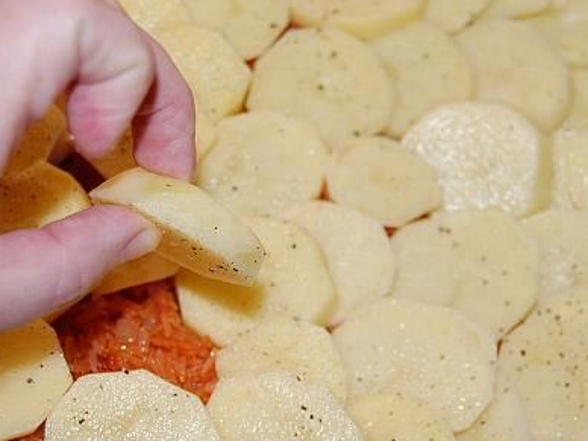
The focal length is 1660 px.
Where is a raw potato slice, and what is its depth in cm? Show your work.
Position in the image: (188, 225)
Opposite edges: (112, 178), (258, 268)
Size in the image = √((258 − 112)² + (268 − 178)²) = 172 px
Actual size ≈ 4.9 cm
Distance = focal length × actual size ÷ size in the image = 1660 × 4.9 ÷ 172 = 47.3 cm
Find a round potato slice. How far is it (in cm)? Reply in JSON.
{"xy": [581, 376], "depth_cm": 51.8}
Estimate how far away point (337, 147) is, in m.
0.571
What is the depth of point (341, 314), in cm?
53.4
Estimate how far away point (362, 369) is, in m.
0.518
